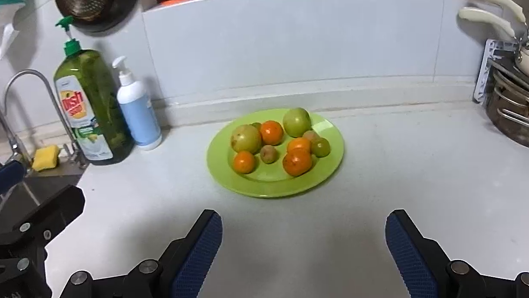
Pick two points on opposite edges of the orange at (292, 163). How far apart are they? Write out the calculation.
Actual size ~ 4.2 cm
Edges: (283, 168), (310, 155)
Apparent size = sqrt((310 - 283)**2 + (168 - 155)**2) = 30 px
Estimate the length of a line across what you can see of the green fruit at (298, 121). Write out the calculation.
Actual size ~ 4.7 cm
Edges: (283, 126), (310, 119)
Apparent size = sqrt((310 - 283)**2 + (126 - 119)**2) = 28 px
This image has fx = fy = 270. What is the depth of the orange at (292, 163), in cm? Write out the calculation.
Distance from the camera = focal length * actual size / apparent size = 270 * 4.2 / 30 = 37.8 cm
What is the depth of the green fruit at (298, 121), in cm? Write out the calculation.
Distance from the camera = focal length * actual size / apparent size = 270 * 4.7 / 28 = 45.3 cm
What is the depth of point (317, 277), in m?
0.265
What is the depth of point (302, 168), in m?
0.369
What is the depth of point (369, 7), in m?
0.440
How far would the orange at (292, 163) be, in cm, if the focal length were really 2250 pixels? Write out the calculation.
Distance from the camera = focal length * actual size / apparent size = 2250 * 4.2 / 30 = 315.0 cm
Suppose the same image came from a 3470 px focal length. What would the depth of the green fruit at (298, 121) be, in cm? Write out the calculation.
Distance from the camera = focal length * actual size / apparent size = 3470 * 4.7 / 28 = 582.5 cm
